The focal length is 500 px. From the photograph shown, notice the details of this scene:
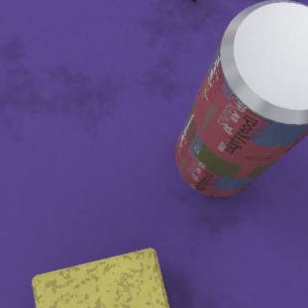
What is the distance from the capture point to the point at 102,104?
0.32 m

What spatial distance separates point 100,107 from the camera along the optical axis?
1.035 ft

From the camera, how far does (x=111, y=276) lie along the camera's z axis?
0.813 ft

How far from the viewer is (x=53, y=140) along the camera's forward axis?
0.31 m

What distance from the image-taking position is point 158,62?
32.9cm

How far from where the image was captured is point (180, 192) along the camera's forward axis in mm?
304

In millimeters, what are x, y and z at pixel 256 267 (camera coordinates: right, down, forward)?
(61, 68, 295)

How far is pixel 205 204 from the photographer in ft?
0.99

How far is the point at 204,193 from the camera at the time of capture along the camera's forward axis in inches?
11.76

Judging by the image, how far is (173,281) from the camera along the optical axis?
288mm
